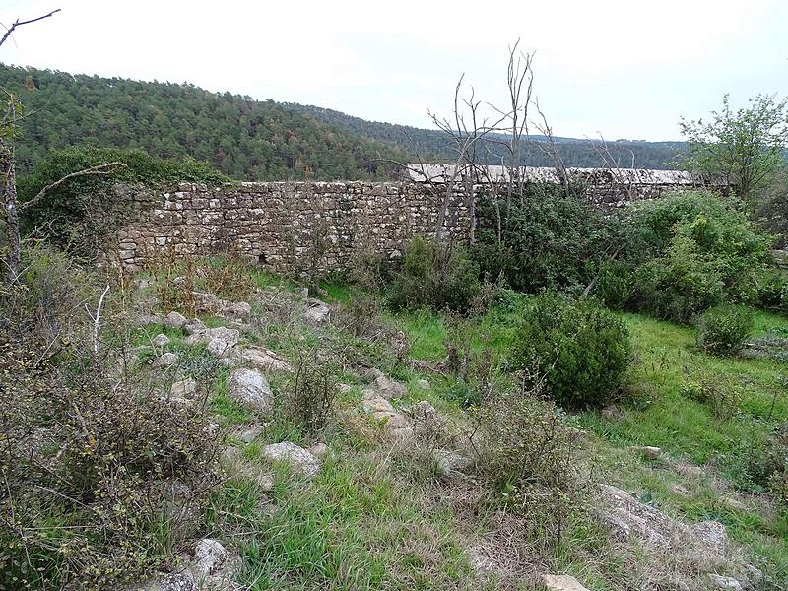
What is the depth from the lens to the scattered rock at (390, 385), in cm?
431.6
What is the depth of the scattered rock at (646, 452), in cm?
409.8
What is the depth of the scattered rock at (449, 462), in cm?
295.1
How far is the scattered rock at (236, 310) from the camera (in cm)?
523.6
